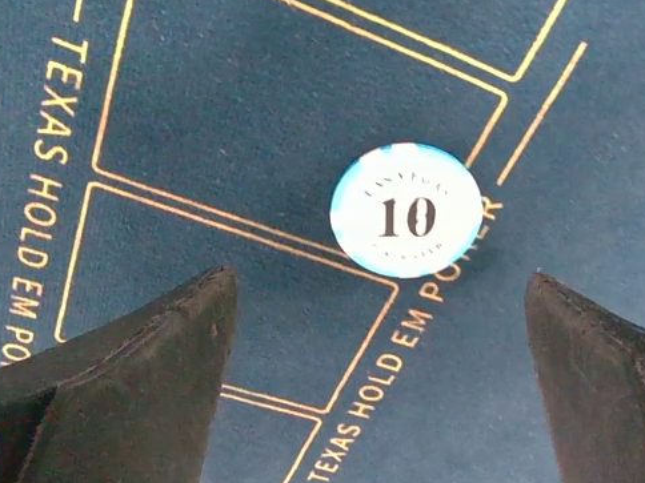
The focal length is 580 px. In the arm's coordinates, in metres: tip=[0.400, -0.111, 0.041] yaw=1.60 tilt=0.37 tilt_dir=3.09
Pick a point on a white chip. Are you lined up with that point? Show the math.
White chip: pixel (407, 202)
Going straight down, the gripper lands at: (376, 257)
Gap right in the picture ≈ 0.008 m
Gap up in the picture ≈ 0.017 m
Picture right, in the arm's axes = (cos(yaw), sin(yaw)) = (cos(1.60), sin(1.60)) = (-0.029, 1.000)
Picture up, in the arm's axes = (-sin(yaw), cos(yaw)) = (-1.000, -0.029)
Move = gap right * picture right + gap up * picture up = 0.008 * (-0.029, 1.000) + 0.017 * (-1.000, -0.029) = (-0.017, 0.008) m
Goal = tip + move = (0.400, -0.111) + (-0.017, 0.008) = (0.383, -0.103) m
Length of the move = sqrt((-0.017)^2 + 0.008^2) = 0.019 m
Lined up (within 0.02 m)? 0.019 < 0.02, so yes
